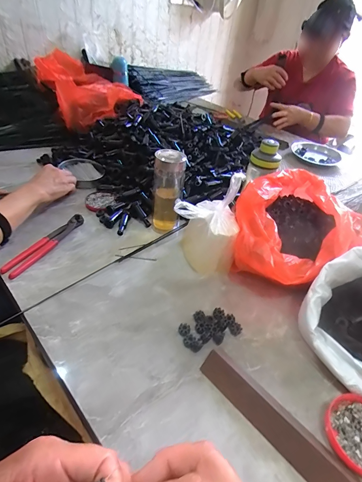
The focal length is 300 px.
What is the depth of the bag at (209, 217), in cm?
56.8
